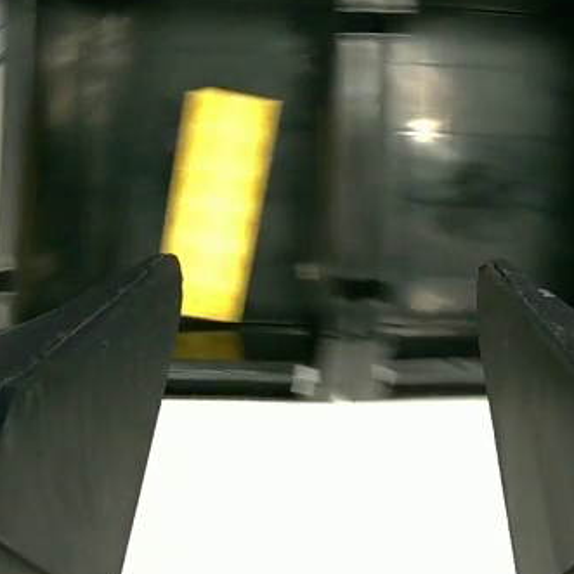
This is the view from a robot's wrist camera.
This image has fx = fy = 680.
> Does the long yellow plastic brick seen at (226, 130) lie closer than 84 millimeters to the tips of the claw?
no
